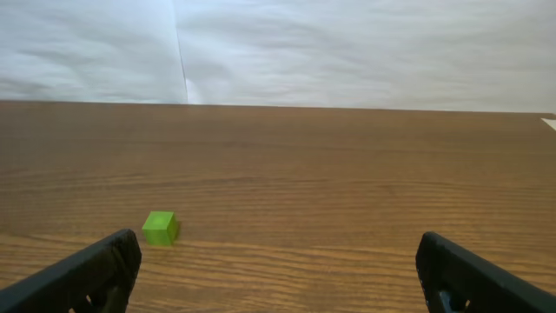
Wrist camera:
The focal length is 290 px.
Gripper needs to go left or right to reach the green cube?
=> left
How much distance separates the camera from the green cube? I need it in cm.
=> 29.8
